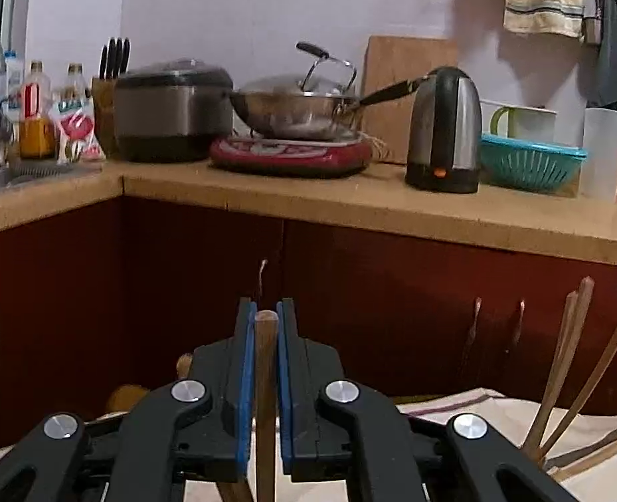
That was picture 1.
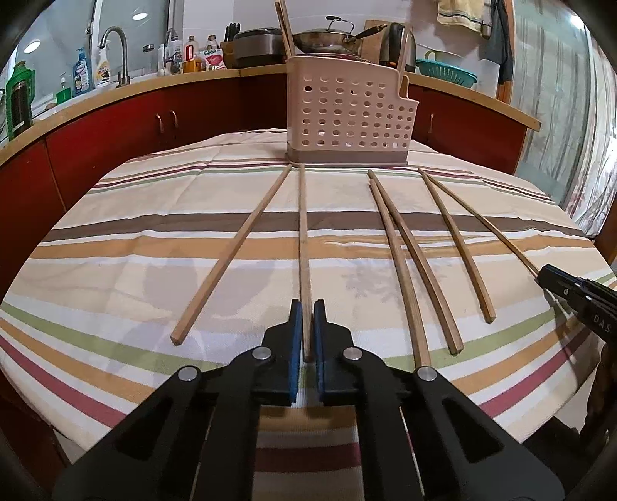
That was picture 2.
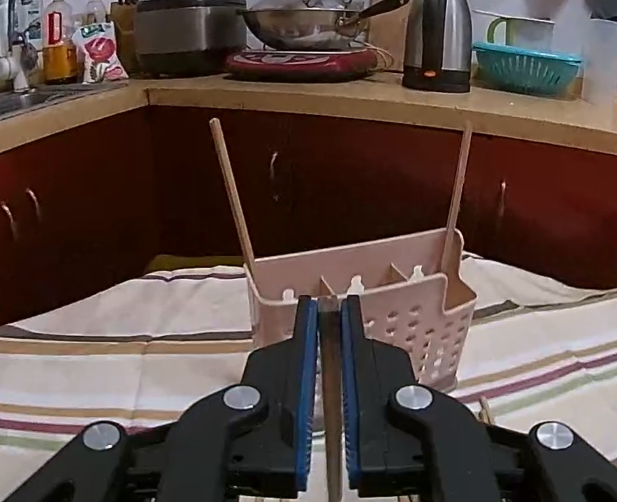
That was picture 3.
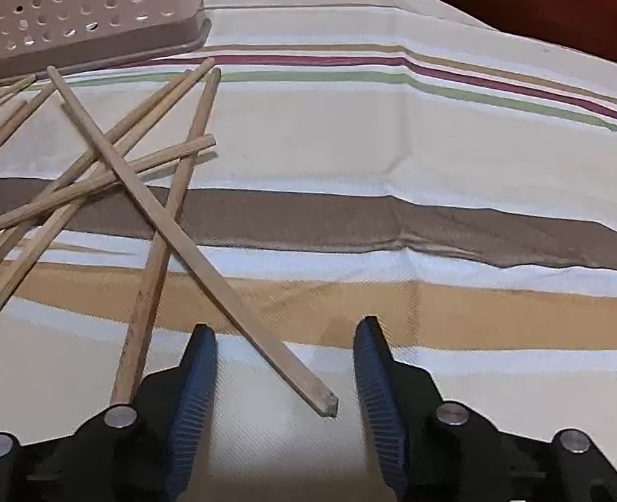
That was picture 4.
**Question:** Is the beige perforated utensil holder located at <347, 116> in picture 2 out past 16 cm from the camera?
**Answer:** yes

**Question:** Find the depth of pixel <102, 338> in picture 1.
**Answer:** ~76.4 cm

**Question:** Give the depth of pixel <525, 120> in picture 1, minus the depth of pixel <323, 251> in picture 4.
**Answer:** 65.7 cm

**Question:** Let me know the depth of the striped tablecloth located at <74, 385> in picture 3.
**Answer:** ~39.4 cm

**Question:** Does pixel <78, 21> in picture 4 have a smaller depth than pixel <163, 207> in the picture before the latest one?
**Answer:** yes

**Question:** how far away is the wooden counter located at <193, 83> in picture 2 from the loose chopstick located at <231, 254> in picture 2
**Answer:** ~80.3 cm

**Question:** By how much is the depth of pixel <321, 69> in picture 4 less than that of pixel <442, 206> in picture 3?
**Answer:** 53.8 cm

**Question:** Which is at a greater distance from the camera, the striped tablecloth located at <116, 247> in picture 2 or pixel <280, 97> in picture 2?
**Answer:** pixel <280, 97> in picture 2

